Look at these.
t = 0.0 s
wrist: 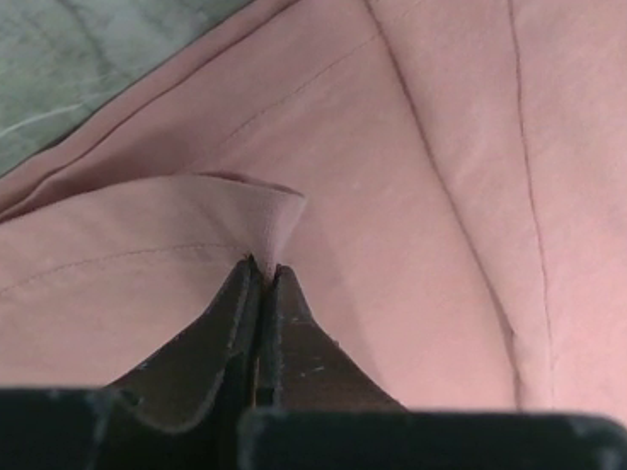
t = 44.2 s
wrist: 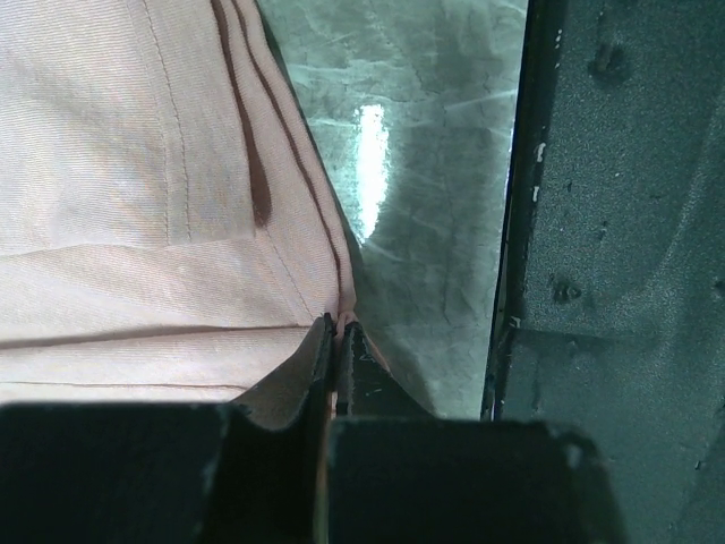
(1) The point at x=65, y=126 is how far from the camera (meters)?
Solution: Around 0.137 m
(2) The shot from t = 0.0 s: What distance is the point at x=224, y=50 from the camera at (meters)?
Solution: Around 0.160 m
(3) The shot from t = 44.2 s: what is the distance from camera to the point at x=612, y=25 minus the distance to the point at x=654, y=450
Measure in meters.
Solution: Around -0.042 m
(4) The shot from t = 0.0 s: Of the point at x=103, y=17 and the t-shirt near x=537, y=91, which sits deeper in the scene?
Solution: The t-shirt near x=537, y=91
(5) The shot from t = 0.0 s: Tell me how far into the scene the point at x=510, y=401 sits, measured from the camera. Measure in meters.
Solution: Around 0.300 m
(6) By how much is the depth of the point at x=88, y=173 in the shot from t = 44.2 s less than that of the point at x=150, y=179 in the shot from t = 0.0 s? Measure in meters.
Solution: 0.033 m
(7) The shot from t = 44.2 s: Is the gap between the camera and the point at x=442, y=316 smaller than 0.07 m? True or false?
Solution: False
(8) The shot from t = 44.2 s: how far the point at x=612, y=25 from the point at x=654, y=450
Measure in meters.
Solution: Around 0.127 m
